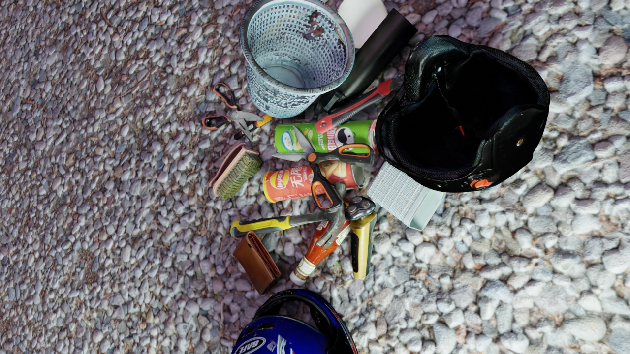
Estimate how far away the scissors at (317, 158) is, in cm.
90.1
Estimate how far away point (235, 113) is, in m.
1.13
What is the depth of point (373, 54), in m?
0.90
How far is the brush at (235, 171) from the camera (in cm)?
107.8
